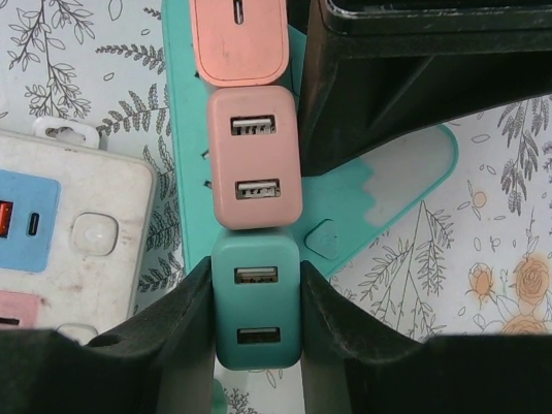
Which sideways nudge to the white power strip is the risky one with the teal plug nearby, left or right from the camera's view?
right
If this photo were mirrored left to right, would the white power strip end up on the left half?
no
If the photo were read like a map with north at the top, which of the teal plug or the white power strip would be further south?
the teal plug
